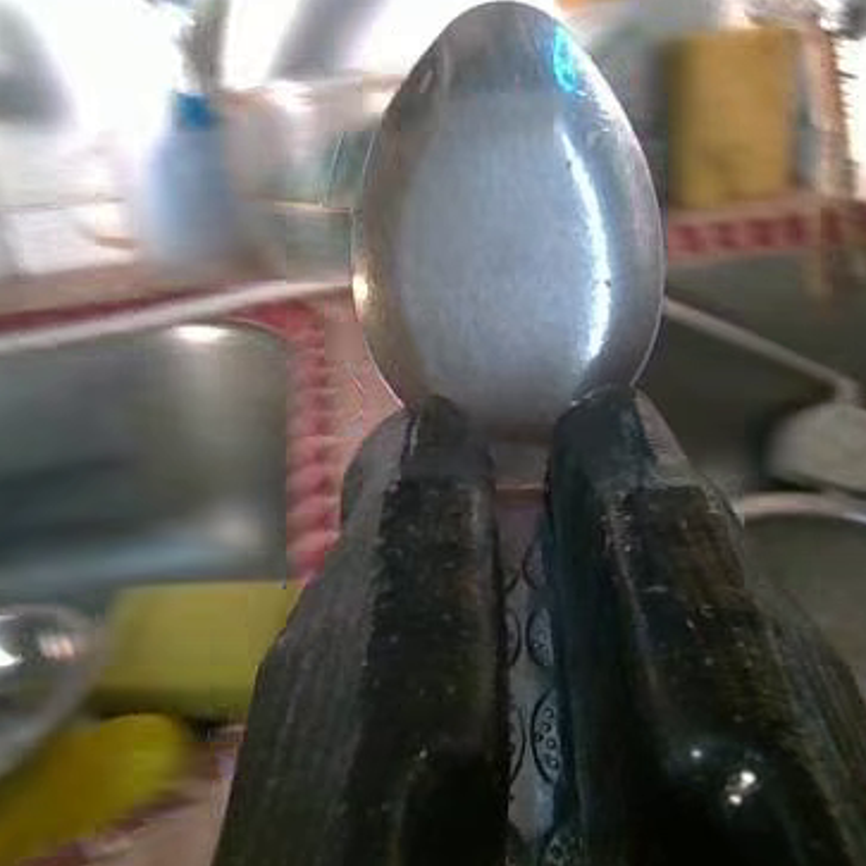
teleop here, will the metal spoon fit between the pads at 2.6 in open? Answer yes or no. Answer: yes
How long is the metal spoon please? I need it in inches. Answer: around 2.1 in
